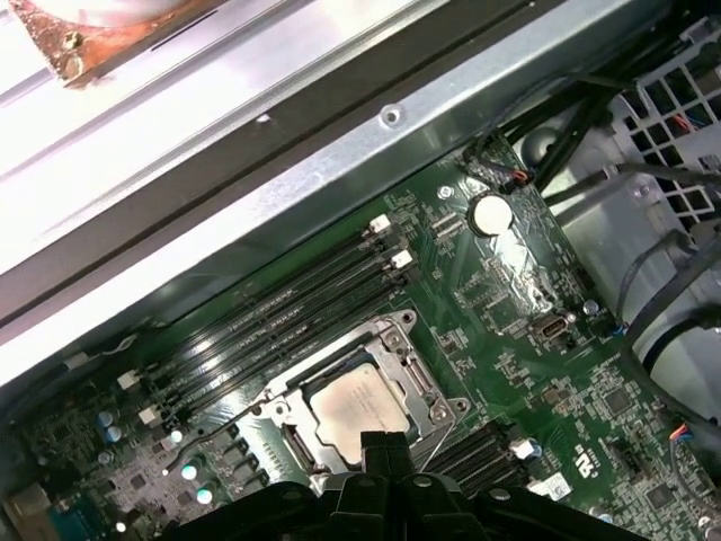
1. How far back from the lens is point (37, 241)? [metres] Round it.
In camera coordinates, point (37, 241) has a depth of 0.26 metres.
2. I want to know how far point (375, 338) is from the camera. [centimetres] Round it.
From where the picture was taken, point (375, 338) is about 23 centimetres away.
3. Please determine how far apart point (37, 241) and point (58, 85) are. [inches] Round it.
Going straight from point (37, 241) to point (58, 85) covers 4 inches.
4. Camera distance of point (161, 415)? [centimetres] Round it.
Point (161, 415) has a depth from the camera of 23 centimetres.
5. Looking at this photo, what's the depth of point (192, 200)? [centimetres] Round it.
Point (192, 200) is at a depth of 9 centimetres.
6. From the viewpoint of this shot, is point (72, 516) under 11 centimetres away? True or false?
false
